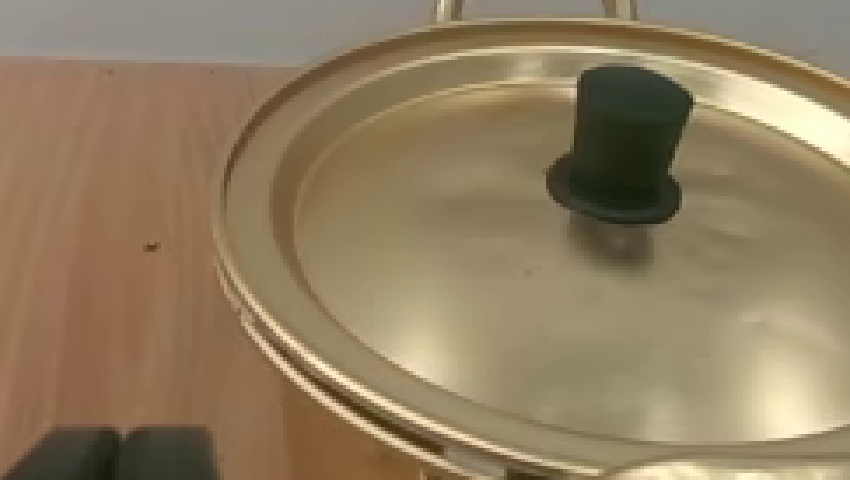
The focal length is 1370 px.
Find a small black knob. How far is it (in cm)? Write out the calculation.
Pixel: (620, 138)
Opposite edges: (602, 222), (650, 71)
Apparent size = sqrt((650 - 602)^2 + (222 - 71)^2) = 158 px
Physical size ≈ 3.2 cm
Depth = focal length * physical size / apparent size = 1370 * 3.2 / 158 = 27.7 cm
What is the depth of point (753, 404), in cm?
23.9
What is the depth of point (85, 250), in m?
0.397
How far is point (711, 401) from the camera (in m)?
0.239
